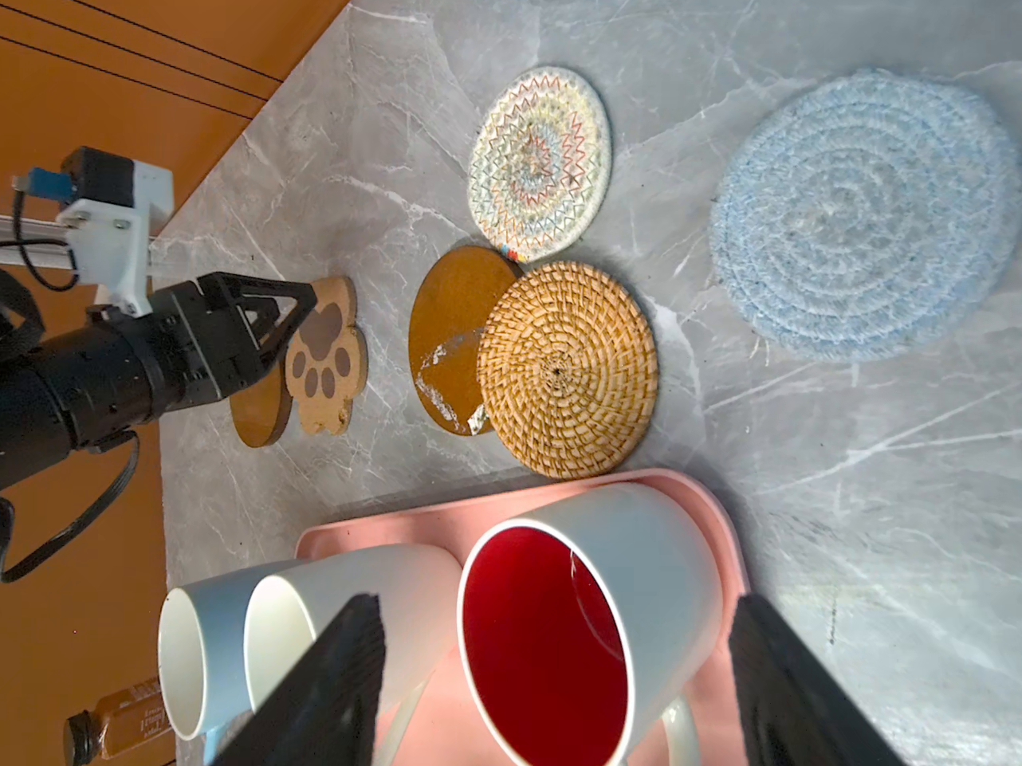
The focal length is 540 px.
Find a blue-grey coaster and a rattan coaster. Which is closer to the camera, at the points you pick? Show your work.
Blue-grey coaster: pixel (866, 219), depth ~ 20.7 cm
Rattan coaster: pixel (569, 352), depth ~ 28.1 cm
Comparison: 20.7 < 28.1
Answer: blue-grey coaster
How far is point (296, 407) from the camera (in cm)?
47.5
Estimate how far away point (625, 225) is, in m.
0.28
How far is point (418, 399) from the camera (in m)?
0.37
